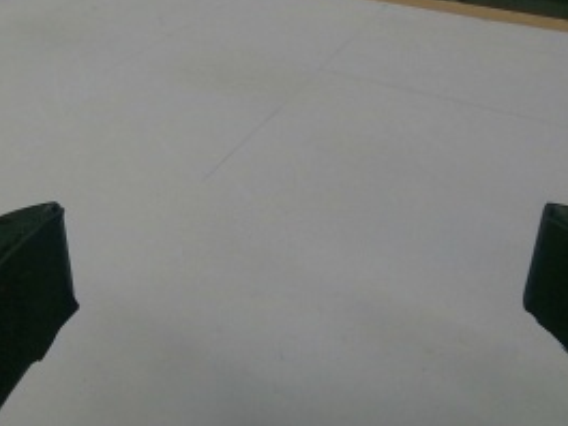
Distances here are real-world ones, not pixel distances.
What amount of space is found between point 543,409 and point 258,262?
4.01 inches

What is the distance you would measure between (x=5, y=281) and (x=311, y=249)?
0.425 ft

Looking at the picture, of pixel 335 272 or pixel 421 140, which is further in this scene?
pixel 421 140

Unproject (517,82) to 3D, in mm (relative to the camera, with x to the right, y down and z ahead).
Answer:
(148, -83, 301)

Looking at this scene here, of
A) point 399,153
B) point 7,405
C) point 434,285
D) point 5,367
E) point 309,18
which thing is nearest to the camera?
point 5,367

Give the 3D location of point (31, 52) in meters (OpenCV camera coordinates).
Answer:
(-0.174, -0.111, 0.309)

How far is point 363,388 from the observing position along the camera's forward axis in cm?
14.4

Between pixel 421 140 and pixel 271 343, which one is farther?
pixel 421 140

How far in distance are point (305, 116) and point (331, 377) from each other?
155mm

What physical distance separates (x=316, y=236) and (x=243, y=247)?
0.030m

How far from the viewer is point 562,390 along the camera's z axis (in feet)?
0.484

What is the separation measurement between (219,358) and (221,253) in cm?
4.5

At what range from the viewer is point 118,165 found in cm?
22.0

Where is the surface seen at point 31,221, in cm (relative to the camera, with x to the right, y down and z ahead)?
(-4.3, 0.1, 7.6)

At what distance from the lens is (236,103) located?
267mm

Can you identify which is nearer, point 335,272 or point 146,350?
point 146,350

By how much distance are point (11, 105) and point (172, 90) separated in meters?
0.092

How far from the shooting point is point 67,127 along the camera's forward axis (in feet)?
0.792

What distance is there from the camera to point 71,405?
0.134 meters

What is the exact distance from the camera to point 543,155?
0.242 metres

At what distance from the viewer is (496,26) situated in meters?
0.373

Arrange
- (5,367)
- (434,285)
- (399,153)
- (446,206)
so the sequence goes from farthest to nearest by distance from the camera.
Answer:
(399,153) > (446,206) > (434,285) > (5,367)

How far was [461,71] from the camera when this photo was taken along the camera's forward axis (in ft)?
1.017
